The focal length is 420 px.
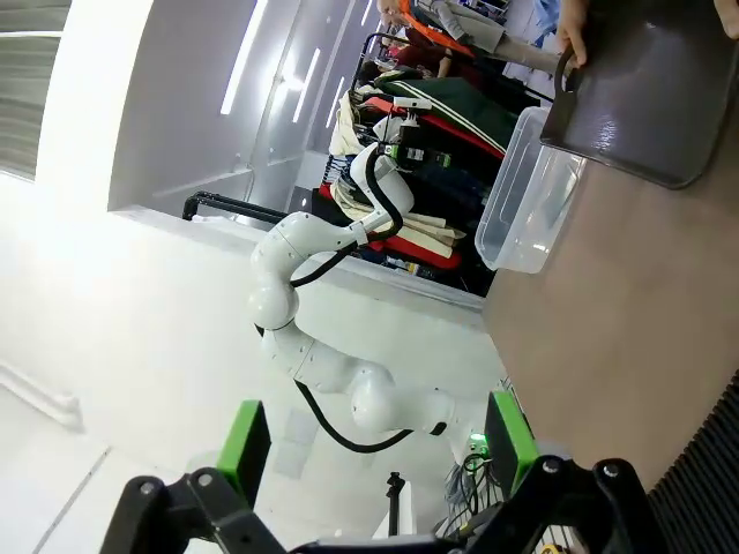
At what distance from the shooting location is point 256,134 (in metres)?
4.072

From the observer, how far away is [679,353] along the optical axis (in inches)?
13.89

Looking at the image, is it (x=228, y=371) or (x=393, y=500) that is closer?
(x=393, y=500)

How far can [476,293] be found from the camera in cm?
249.2

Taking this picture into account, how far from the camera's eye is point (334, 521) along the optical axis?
8.328ft

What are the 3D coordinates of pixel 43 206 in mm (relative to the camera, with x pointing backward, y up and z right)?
(-1936, 487, -1980)

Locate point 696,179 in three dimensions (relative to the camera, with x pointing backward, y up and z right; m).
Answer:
(-0.366, 0.124, 0.379)

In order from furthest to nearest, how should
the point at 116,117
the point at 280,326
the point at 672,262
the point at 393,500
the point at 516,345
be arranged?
the point at 116,117 > the point at 393,500 > the point at 280,326 > the point at 516,345 > the point at 672,262

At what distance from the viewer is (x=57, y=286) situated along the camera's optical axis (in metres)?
2.102

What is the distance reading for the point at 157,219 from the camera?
6.728 ft

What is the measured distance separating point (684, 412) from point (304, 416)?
2.132 metres

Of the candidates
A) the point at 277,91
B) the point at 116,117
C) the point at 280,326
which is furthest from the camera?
the point at 277,91

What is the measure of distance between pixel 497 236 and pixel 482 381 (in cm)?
139.8

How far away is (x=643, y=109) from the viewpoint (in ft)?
1.472

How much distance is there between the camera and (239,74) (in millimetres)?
2990

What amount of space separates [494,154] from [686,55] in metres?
1.426

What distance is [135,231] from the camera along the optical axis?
77.08 inches

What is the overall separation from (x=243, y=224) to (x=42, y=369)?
1.913 metres

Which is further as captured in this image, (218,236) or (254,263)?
(218,236)

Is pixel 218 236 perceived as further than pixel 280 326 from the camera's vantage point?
Yes

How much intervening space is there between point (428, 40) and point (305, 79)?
2.560m

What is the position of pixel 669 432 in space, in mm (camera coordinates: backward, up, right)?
(-329, -149, 305)

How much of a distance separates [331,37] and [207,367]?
5.265 metres
